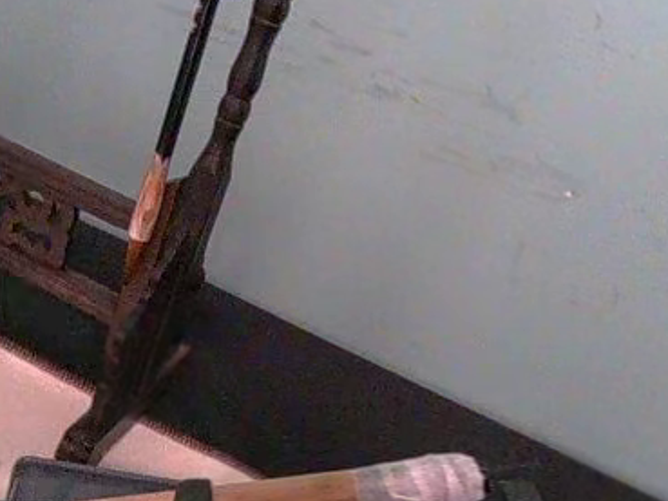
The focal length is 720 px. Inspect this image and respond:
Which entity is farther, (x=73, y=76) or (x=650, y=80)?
(x=73, y=76)

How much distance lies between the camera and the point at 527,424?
0.47m

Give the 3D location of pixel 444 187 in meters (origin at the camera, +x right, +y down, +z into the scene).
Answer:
(0.066, -0.038, 0.434)

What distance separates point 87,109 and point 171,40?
0.08 meters

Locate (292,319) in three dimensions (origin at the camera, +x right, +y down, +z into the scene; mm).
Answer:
(-28, 47, 486)

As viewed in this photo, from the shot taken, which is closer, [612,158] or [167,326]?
[167,326]

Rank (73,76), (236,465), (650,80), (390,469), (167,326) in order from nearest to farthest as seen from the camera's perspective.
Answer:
1. (390,469)
2. (167,326)
3. (236,465)
4. (650,80)
5. (73,76)

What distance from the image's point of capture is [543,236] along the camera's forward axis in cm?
42.7

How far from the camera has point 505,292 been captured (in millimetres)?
444

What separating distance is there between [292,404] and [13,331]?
154mm

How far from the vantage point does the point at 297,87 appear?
437mm

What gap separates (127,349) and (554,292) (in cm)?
26.3

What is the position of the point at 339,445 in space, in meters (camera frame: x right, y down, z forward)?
(0.003, 0.107, 0.386)

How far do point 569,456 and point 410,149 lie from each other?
228mm

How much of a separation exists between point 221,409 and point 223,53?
217 mm

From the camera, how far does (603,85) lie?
1.291ft

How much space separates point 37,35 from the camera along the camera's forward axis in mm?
471

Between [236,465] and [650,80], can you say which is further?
[650,80]

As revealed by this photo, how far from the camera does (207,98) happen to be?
17.86 inches

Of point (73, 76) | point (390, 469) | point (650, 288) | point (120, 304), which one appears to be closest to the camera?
point (390, 469)

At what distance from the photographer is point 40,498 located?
0.770 ft

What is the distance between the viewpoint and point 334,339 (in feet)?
1.58

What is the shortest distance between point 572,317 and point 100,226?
31.6 cm
